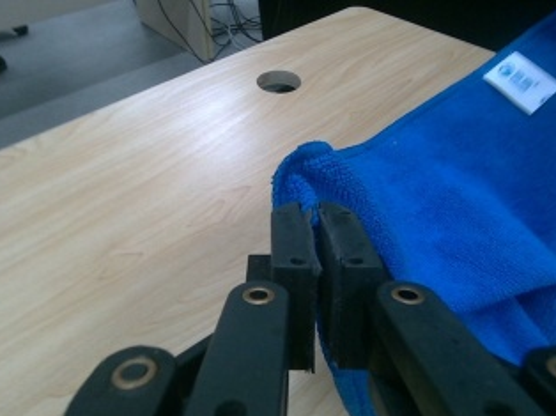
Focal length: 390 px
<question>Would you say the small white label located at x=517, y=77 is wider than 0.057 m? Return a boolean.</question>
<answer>False</answer>
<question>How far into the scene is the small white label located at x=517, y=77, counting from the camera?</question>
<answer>Approximately 0.196 m.</answer>
